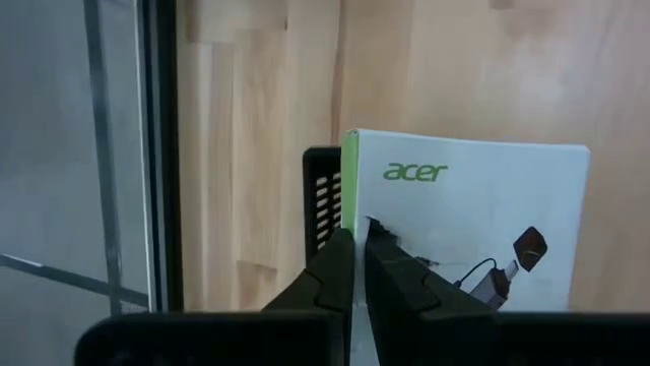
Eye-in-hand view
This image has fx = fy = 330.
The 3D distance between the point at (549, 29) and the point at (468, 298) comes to 23.8 cm.
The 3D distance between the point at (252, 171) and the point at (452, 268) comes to 24.5 cm.
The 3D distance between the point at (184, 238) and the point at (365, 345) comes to 31.2 cm.
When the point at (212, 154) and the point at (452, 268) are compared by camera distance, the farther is the point at (212, 154).
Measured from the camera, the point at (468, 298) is 6.3 cm away.
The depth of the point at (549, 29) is 22.1 cm.
